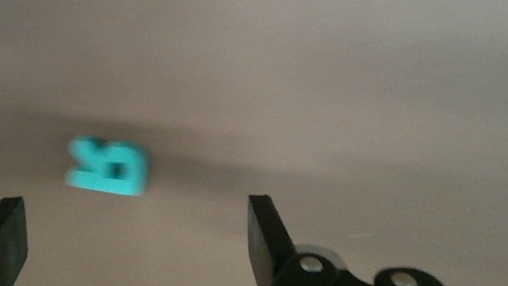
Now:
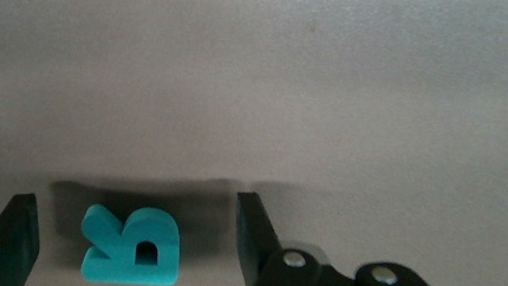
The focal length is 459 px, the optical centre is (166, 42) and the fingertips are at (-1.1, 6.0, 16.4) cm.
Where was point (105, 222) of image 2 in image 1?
[89, 148]
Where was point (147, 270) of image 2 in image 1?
[120, 183]
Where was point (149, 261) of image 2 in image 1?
[122, 173]
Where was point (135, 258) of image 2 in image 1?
[111, 173]
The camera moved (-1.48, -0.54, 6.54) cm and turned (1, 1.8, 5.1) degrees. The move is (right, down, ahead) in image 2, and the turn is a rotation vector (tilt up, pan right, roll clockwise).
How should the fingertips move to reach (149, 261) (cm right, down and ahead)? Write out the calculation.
Same point in image 1: (122, 173)
Lens distortion: small
Corrected for the turn = (122, 173) rotated by (-1, -1.8, -5.1) degrees = (119, 186)
Disparity in y = 186 − 261 = -75 px
Pixels from centre = 186 − 42 = 144 px
Depth = (focal length × move down − pixels from centre × move ahead) / disparity = (459 × (-0.54) − 144 × 6.54) / (-75) = (-247.86 − 941.76) / (-75) = -1189.62 / (-75) = 15.9 cm
Right of the camera = (x − centre x) × depth / focal length = (149 − 166) × 15.9 / 459 = -0.6 cm
Down from the camera = (y − centre y) × depth / focal length = (261 − 42) × 15.9 / 459 = 7.6 cm
Offset = (right, down, depth) − fingertips = (-0.6, 7.6, 15.9) − (-1.1, 6.0, 16.4) = (0.5, 1.6, -0.5) cm
Between the fingers? maybe
